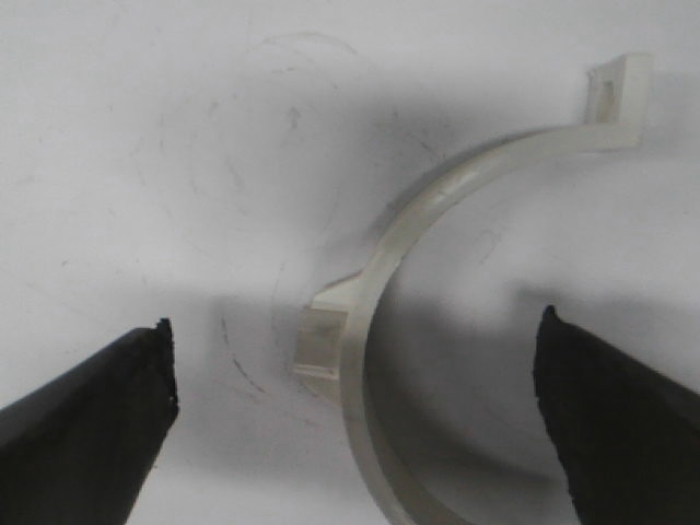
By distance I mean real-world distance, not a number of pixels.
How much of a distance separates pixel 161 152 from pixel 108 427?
0.279 feet

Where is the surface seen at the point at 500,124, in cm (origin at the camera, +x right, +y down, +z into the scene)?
(3.9, -3.0, 14.0)

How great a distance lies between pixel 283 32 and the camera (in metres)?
0.141

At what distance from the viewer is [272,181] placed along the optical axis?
145 millimetres

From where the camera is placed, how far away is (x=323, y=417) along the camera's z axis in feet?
0.494

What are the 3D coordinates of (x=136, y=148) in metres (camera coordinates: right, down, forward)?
(-0.058, -0.024, 0.147)

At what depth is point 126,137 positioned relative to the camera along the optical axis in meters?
0.147

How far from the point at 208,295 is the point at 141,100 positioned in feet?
0.184

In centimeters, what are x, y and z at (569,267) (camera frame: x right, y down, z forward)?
(5.7, 0.8, 14.2)

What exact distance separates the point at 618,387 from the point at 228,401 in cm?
10.5

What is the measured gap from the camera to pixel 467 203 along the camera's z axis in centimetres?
14.2

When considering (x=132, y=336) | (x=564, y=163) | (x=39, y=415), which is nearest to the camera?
(x=39, y=415)

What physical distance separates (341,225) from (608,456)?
83 mm

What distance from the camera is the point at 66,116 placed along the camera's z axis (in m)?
0.147

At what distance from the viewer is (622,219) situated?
0.140m

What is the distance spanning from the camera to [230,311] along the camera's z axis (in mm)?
149

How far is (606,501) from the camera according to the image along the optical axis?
8.3cm

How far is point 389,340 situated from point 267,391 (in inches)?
1.47

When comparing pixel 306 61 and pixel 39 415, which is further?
pixel 306 61

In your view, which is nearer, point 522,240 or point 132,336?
point 132,336

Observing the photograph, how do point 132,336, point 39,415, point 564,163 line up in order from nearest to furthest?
1. point 39,415
2. point 132,336
3. point 564,163

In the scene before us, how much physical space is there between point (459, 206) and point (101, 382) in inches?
3.76

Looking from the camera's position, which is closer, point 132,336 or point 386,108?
point 132,336
